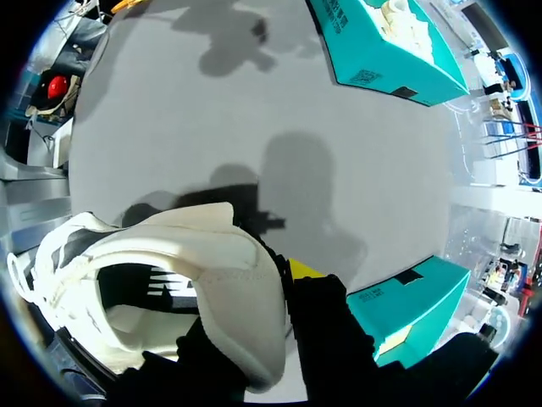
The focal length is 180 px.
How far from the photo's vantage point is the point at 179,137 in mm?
242

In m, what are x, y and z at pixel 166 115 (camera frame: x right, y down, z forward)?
(-0.177, -0.131, 0.235)

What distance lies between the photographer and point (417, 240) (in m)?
0.308

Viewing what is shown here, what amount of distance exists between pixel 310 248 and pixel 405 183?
0.761ft

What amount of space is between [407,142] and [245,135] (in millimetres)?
321

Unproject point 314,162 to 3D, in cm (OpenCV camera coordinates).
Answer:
(6.1, -5.1, 26.8)

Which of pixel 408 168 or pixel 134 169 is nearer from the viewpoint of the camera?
pixel 134 169

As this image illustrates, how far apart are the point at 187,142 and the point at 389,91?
0.385 m

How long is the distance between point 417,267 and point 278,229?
0.356 m

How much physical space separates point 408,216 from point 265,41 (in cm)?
44.4

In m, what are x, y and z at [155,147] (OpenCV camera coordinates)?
(-0.193, -0.078, 0.238)

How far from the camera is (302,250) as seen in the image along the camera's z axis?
278mm

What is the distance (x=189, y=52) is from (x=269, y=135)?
231 millimetres

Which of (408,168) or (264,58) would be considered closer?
(264,58)

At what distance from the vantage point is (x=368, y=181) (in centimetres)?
28.1

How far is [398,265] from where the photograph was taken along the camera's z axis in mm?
307

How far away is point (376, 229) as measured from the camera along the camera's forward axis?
0.291 metres

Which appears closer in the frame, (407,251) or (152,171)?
(152,171)

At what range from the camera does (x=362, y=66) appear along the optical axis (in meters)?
0.193

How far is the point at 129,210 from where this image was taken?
0.786ft

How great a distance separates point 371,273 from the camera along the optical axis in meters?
0.299
